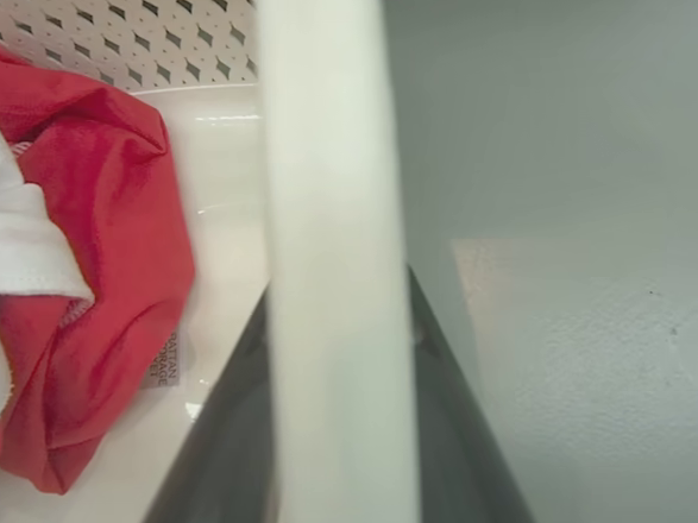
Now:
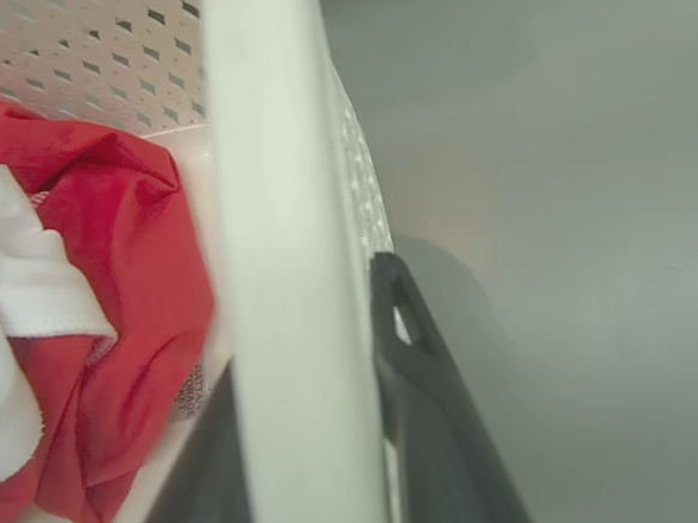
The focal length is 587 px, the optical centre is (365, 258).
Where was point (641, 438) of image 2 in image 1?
out of view
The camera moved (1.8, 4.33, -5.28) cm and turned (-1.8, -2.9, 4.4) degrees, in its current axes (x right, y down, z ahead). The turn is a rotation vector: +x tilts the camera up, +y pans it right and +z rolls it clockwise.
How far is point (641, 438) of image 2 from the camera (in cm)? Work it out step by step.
In image 1: out of view, so can't triangulate
Estimated depth ~ 21.0 cm
